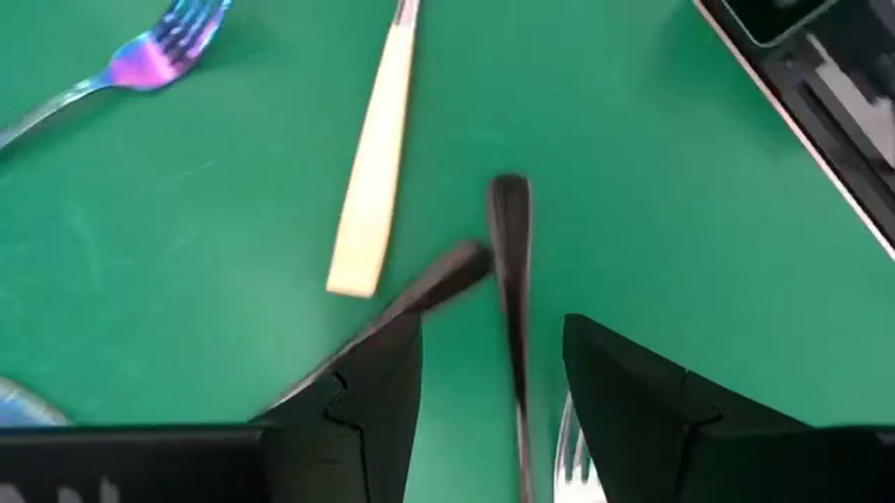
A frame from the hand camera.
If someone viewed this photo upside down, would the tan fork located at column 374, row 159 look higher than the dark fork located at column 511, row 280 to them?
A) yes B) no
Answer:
B
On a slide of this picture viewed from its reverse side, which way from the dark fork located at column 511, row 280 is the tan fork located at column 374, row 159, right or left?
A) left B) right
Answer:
B
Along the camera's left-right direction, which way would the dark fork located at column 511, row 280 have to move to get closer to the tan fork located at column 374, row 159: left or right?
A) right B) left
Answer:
B
